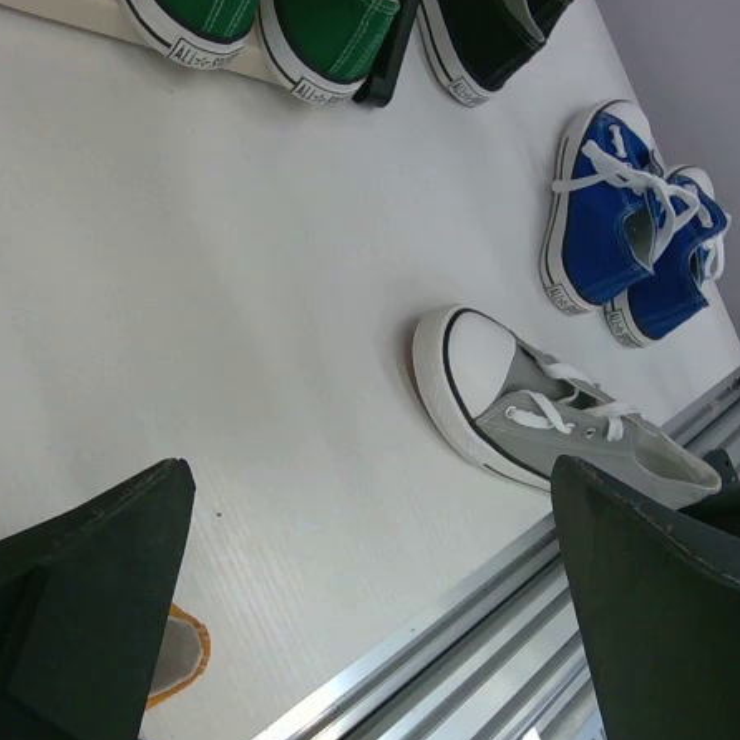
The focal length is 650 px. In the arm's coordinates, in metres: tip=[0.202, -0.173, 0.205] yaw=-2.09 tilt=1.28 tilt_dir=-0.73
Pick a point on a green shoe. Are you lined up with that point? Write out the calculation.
Green shoe: pixel (326, 37)
Spot straight below the gripper: (136, 549)
Offset right in the image ≈ 0.046 m
Offset up in the image ≈ 0.268 m
Image right, in the arm's axes = (cos(yaw), sin(yaw)) = (cos(-2.09), sin(-2.09)) = (-0.496, -0.868)
Image up, in the arm's axes = (-sin(yaw), cos(yaw)) = (0.868, -0.496)
Move = offset right · image right + offset up · image up = 0.046 · (-0.496, -0.868) + 0.268 · (0.868, -0.496) = (0.210, -0.173) m
Goal = tip + move = (0.202, -0.173) + (0.210, -0.173) = (0.412, -0.346) m
Length of the move = √(0.210² + (-0.173)²) = 0.272 m
Lined up (within 0.02 m)? 0.272 ≥ 0.02, so no
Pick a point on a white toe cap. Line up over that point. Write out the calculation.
White toe cap: pixel (480, 352)
Spot straight below the gripper: (136, 549)
Offset right in the image ≈ 0.181 m
Offset up in the image ≈ 0.127 m
Image right, in the arm's axes = (cos(yaw), sin(yaw)) = (cos(-2.09), sin(-2.09)) = (-0.496, -0.868)
Image up, in the arm's axes = (-sin(yaw), cos(yaw)) = (0.868, -0.496)
Move = offset right · image right + offset up · image up = 0.181 · (-0.496, -0.868) + 0.127 · (0.868, -0.496) = (0.020, -0.220) m
Goal = tip + move = (0.202, -0.173) + (0.020, -0.220) = (0.222, -0.393) m
Length of the move = √(0.020² + (-0.220)²) = 0.221 m
Lined up before the move (within 0.02 m)? 0.221 ≥ 0.02, so no
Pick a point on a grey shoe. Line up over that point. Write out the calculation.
Grey shoe: pixel (513, 407)
Spot straight below the gripper: (136, 549)
Offset right in the image ≈ 0.209 m
Offset up in the image ≈ 0.098 m
Image right, in the arm's axes = (cos(yaw), sin(yaw)) = (cos(-2.09), sin(-2.09)) = (-0.496, -0.868)
Image up, in the arm's axes = (-sin(yaw), cos(yaw)) = (0.868, -0.496)
Move = offset right · image right + offset up · image up = 0.209 · (-0.496, -0.868) + 0.098 · (0.868, -0.496) = (-0.019, -0.230) m
Goal = tip + move = (0.202, -0.173) + (-0.019, -0.230) = (0.183, -0.403) m
Length of the move = √((-0.019)² + (-0.230)²) = 0.231 m
Lined up before the move (within 0.02 m)? 0.231 ≥ 0.02, so no
